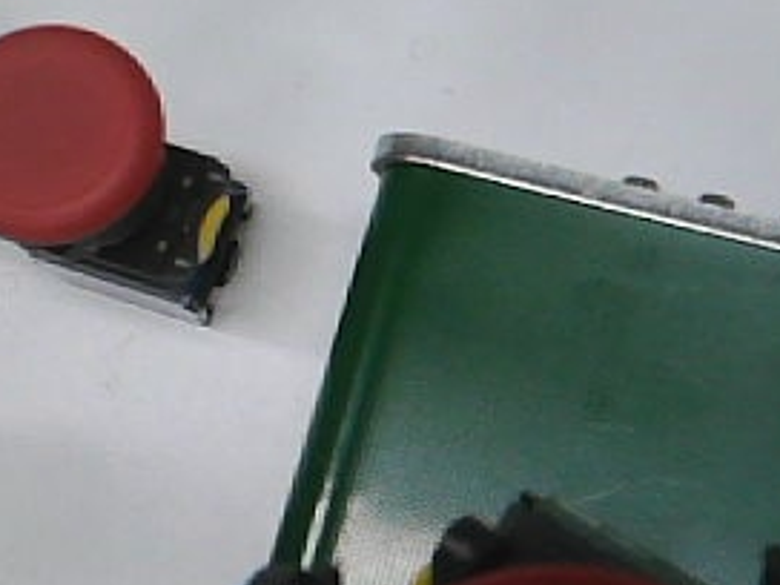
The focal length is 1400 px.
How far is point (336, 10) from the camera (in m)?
0.320
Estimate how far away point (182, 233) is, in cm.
27.0
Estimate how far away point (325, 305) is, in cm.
30.6
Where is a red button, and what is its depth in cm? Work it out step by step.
Position in the image: (47, 130)
Endpoints: (47, 27), (47, 245)
Span in the image = 245 - 27 = 218 px
Physical span ~ 3.7 cm
Distance from the camera = focal length * physical span / span in the image = 1400 * 3.7 / 218 = 23.8 cm
